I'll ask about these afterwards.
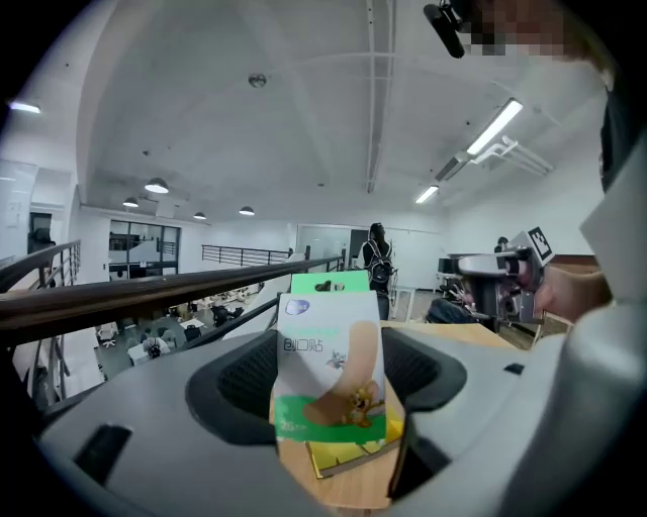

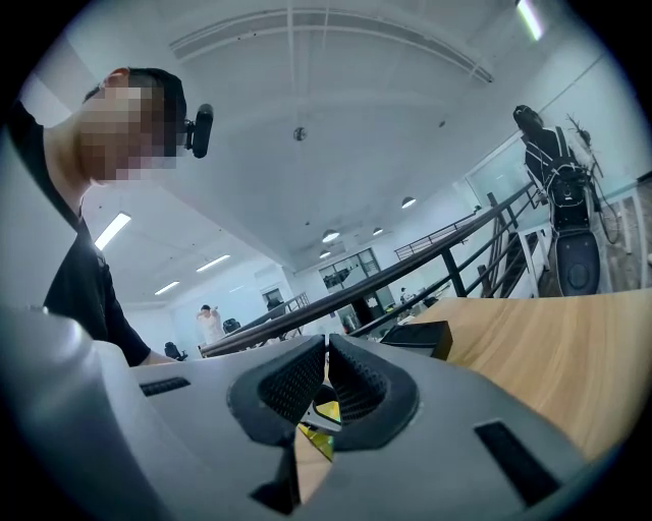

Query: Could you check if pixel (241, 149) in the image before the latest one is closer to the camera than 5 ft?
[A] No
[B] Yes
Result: [A] No
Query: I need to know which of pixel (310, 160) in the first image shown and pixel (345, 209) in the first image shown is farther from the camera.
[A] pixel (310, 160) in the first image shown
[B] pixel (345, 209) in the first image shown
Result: [B] pixel (345, 209) in the first image shown
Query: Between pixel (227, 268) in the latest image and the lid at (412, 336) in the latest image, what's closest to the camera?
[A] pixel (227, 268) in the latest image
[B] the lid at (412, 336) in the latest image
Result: [B] the lid at (412, 336) in the latest image
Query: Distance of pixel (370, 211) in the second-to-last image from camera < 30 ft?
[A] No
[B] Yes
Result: [B] Yes
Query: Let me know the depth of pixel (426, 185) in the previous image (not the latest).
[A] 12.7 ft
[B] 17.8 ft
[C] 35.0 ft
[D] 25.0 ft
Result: [A] 12.7 ft
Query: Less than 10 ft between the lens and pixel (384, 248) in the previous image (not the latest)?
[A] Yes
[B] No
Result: [A] Yes
